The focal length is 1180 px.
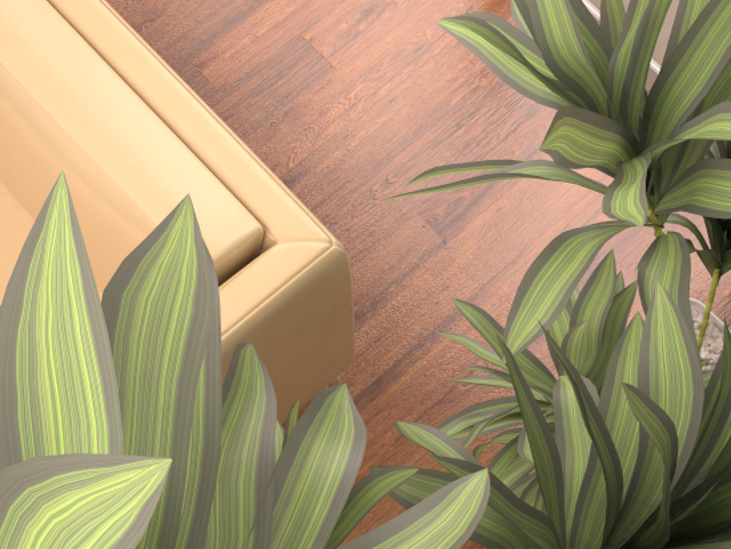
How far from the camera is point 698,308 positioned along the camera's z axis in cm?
229

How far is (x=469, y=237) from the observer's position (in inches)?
104

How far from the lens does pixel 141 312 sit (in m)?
0.67

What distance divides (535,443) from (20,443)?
781 mm

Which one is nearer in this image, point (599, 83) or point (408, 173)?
point (599, 83)

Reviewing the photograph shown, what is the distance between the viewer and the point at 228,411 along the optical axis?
3.07 ft

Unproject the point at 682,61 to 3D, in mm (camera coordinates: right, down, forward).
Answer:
(349, -234, 1278)

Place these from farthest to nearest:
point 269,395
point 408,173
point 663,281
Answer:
1. point 408,173
2. point 663,281
3. point 269,395

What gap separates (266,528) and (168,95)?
111 cm

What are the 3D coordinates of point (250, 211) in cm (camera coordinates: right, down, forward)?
(-17, -10, 181)

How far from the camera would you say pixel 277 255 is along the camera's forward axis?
1780mm

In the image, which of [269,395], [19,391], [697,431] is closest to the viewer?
[19,391]

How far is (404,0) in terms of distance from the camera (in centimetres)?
288

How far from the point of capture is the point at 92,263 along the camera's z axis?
2034 millimetres

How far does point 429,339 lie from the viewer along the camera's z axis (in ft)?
8.43

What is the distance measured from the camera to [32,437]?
0.59 metres

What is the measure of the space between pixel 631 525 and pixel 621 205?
379 mm

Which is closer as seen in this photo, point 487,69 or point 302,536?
point 302,536

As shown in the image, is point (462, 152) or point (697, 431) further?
point (462, 152)

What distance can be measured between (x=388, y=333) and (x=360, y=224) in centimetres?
27

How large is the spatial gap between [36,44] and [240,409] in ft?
3.63

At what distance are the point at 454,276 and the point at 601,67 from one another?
4.39 ft

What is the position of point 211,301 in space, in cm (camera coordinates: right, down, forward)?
(-9, 2, 68)
